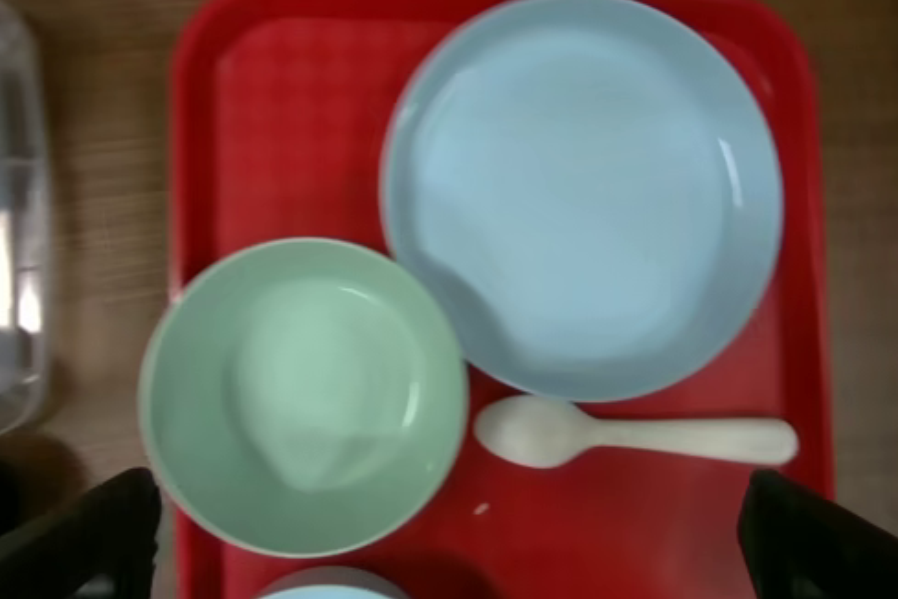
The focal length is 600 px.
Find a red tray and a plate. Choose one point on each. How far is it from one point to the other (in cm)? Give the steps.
Red tray: at (595, 537), depth ≈ 28.2 cm
Plate: at (584, 179), depth ≈ 28.7 cm
Gap in the image plane ≈ 17.1 cm
Depth gap = 28.7 − 28.2 = 0.5 cm
Total distance = √(gap in the image plane² + depth gap²) = √(17.1² + 0.5²) = 17.1 cm
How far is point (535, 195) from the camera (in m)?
0.284
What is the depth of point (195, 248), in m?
0.258
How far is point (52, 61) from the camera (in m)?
0.264
